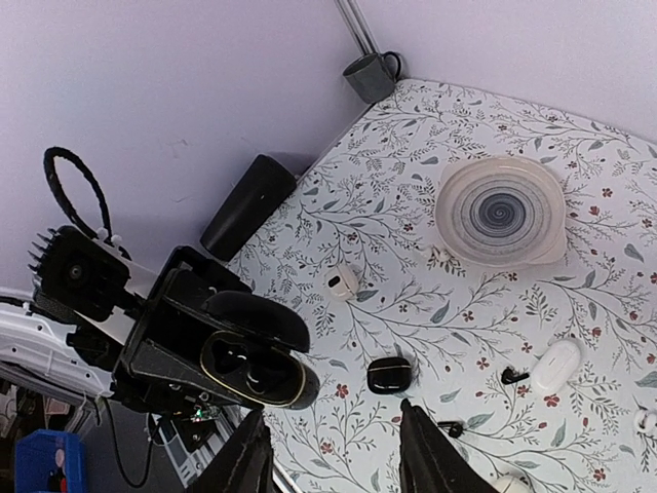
**Question:** The black cylinder at (268, 184) and the dark mug at (371, 77): distance in inches? Just the number.
**Answer:** 12.4

**Question:** Test: the black cylinder width greater than 1.9 in? True or false?
**Answer:** True.

**Question:** Compute the real length of the black cylinder. (Unit: inches) Just the number.
**Answer:** 8.4

**Question:** Quick one: depth of the dark mug at (371, 77) in inches? Just the number.
**Answer:** 26.6

**Question:** Need depth of the black cylinder from the camera. (Unit: inches) Just the number.
**Answer:** 25.1

